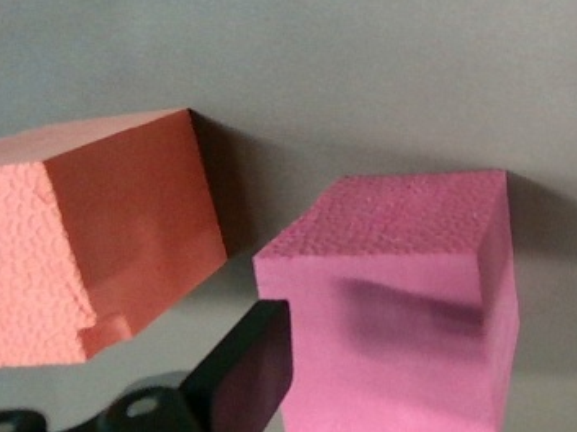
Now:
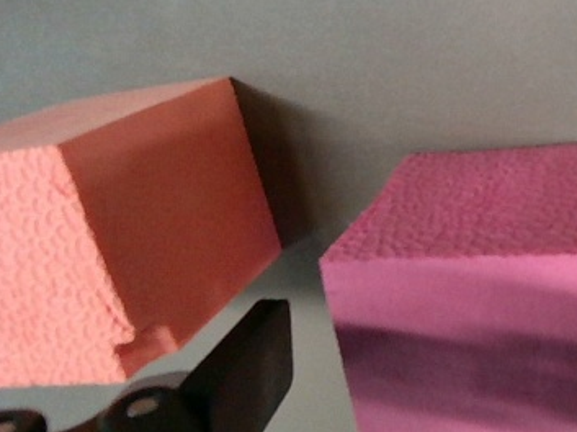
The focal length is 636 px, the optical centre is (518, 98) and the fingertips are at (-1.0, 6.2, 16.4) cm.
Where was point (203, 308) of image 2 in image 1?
[156, 301]
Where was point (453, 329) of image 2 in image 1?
[358, 313]
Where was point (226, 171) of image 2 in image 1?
[181, 187]
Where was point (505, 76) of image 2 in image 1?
[422, 112]
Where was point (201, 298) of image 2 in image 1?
[155, 292]
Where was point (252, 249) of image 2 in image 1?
[201, 253]
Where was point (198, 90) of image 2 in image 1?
[161, 119]
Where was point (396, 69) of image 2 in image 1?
[331, 105]
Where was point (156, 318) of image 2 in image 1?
[115, 308]
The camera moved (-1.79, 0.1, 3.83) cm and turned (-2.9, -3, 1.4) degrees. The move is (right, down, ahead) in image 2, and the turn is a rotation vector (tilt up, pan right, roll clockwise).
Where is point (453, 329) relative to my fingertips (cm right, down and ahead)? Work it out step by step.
In image 1: (358, 313)
Lens distortion: small
Corrected for the turn = (358, 313) rotated by (2.9, 3, -1.4) degrees = (400, 279)
Disparity in x = 400 - 453 = -53 px
Pixels from centre = 400 - 518 = -118 px
Depth = (focal length × move right - pixels from centre × move ahead) / disparity = (636 × (-1.79) - (-118) × 3.83) / (-53) = (-1138.44 - (-451.94)) / (-53) = -686.5 / (-53) = 13.0 cm
Right of the camera = (x - centre x) × depth / focal length = (453 - 518) × 13.0 / 636 = -1.3 cm
Down from the camera = (y - centre y) × depth / focal length = (329 - 98) × 13.0 / 636 = 4.7 cm
From the fingertips = (right, down, depth) - fingertips = (-1.3, 4.7, 13.0) - (-1.0, 6.2, 16.4) = (-0.3, -1.5, -3.4) cm
Between the fingers? maybe
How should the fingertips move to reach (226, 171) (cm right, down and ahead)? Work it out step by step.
In image 1: (181, 187)
Lens distortion: small, but the point shifts too little to triangulate reliably
Depth ≈ 18.2 cm
Right of the camera = (x - centre x) × depth / focal length = (226 - 518) × 18.2 / 636 = -8.4 cm
Down from the camera = (y - centre y) × depth / focal length = (171 - 98) × 18.2 / 636 = 2.1 cm
From the fingertips = (right, down, depth) - fingertips = (-8.4, 2.1, 18.2) - (-1.0, 6.2, 16.4) = (-7.4, -4.1, 1.8) cm
Between the fingers? no
